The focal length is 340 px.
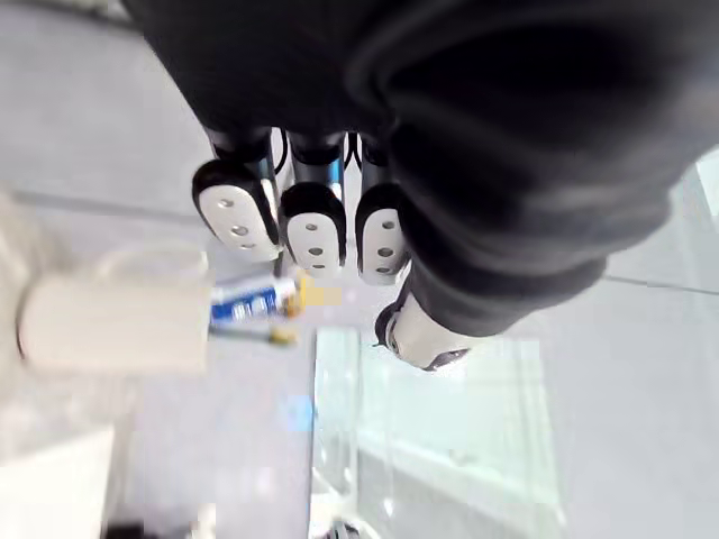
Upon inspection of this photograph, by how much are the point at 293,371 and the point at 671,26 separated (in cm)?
65.3

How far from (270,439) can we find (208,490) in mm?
114

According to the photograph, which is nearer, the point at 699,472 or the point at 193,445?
the point at 193,445

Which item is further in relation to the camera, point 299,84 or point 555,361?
point 555,361

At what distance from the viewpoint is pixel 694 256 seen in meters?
1.16

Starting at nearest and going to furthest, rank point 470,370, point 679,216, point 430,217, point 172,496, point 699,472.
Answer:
point 430,217 → point 172,496 → point 470,370 → point 699,472 → point 679,216

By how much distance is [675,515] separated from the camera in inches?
34.97

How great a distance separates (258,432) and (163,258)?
0.34 metres

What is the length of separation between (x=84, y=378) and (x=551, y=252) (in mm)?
431

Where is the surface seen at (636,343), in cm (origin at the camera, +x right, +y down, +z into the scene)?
(76.3, 17.2, 96.4)

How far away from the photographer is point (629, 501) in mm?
837

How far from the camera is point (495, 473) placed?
0.75 meters

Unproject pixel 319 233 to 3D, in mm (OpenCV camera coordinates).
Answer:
(-15, -15, 105)

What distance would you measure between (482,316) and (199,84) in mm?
84

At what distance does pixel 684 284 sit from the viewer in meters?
1.09

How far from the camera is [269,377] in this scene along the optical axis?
0.61m

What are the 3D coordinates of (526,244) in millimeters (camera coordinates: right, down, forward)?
(29, -7, 62)

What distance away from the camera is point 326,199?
99 mm

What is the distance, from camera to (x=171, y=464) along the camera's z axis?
529 mm

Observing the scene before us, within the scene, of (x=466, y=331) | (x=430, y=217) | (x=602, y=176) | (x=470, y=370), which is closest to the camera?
(x=602, y=176)

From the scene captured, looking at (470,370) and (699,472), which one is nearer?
(470,370)

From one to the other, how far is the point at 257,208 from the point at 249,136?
2.3 cm

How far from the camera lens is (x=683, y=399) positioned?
0.99 metres
